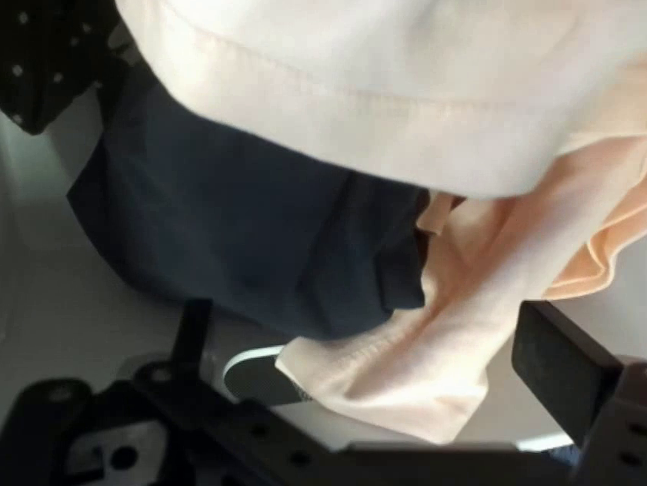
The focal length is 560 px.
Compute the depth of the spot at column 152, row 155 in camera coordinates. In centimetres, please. 15.0
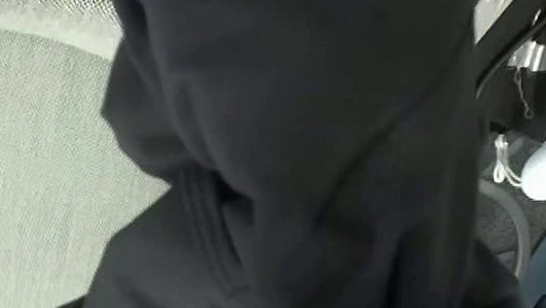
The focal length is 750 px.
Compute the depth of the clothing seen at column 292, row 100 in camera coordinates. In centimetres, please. 13.4
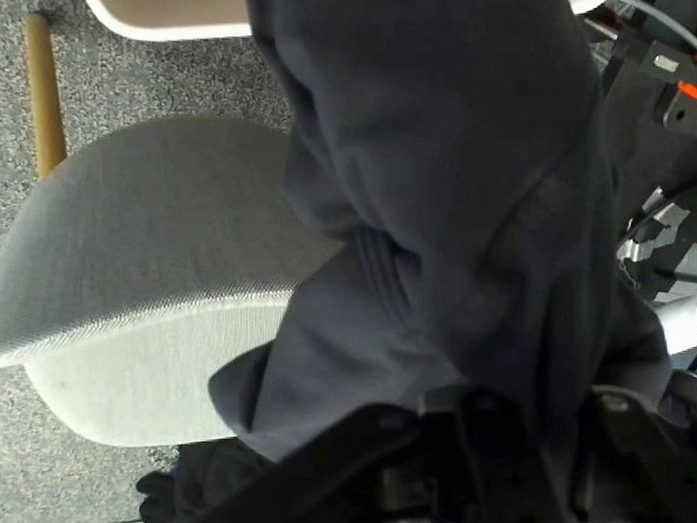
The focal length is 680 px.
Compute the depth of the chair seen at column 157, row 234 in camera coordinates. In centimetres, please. 54.2
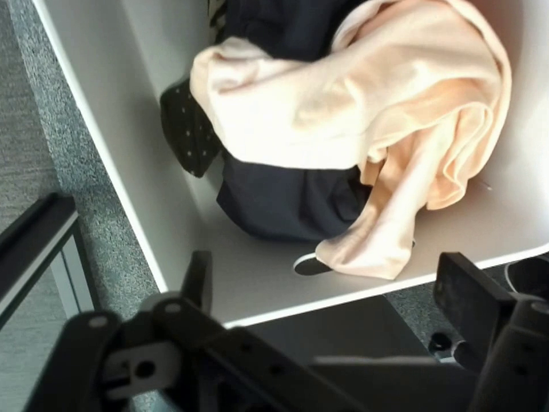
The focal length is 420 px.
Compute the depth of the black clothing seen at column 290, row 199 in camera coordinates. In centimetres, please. 29.7
